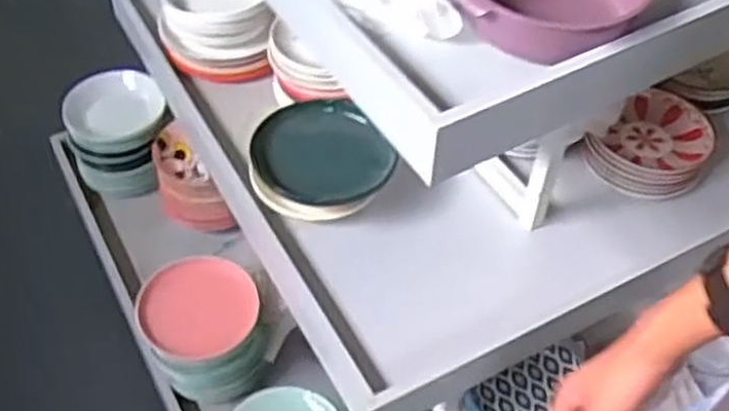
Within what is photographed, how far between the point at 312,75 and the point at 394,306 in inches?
14.44

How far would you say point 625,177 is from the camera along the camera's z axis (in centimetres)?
119.8

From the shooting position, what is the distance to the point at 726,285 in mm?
569

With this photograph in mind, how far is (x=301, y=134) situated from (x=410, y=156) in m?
0.425

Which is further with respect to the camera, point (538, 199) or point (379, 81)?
point (538, 199)

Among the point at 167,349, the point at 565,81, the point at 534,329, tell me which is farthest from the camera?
the point at 167,349

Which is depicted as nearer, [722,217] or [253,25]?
[722,217]

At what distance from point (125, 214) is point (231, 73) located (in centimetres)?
44.7

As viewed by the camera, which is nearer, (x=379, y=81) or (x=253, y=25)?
(x=379, y=81)

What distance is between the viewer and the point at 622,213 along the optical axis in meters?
1.208

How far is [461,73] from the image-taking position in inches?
33.30

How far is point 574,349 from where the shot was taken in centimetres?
126.8

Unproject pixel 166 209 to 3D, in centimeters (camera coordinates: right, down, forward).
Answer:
(-39.0, 0.7, 160.0)

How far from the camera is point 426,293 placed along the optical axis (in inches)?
43.29

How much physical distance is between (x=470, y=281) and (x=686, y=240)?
1.033 ft

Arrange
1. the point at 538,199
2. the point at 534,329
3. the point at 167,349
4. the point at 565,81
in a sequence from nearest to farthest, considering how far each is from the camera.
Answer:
the point at 565,81 < the point at 534,329 < the point at 538,199 < the point at 167,349

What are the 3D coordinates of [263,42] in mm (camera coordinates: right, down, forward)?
(-168, -270, 1344)

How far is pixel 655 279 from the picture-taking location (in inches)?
44.11

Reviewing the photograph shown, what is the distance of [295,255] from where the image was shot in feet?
3.612

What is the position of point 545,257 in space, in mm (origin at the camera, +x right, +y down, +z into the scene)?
(258, 74, 1149)

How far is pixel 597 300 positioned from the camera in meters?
1.085

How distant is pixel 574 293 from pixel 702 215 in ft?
0.843

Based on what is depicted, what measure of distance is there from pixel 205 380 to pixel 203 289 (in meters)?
0.153
